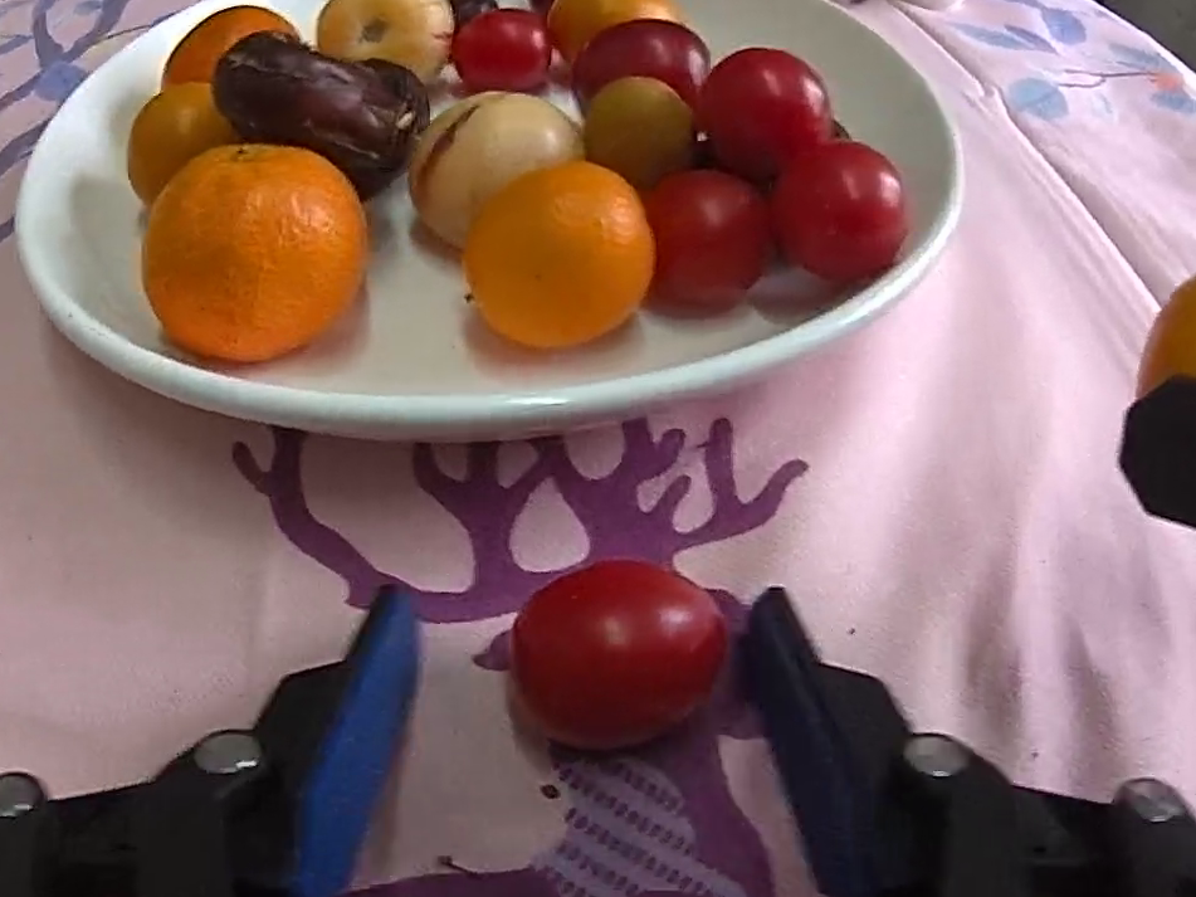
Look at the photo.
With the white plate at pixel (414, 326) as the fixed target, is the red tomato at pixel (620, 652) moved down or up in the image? up
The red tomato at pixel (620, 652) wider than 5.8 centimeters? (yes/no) no
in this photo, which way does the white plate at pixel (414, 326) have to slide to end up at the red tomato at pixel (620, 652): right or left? right
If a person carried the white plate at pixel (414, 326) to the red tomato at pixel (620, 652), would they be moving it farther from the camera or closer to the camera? closer
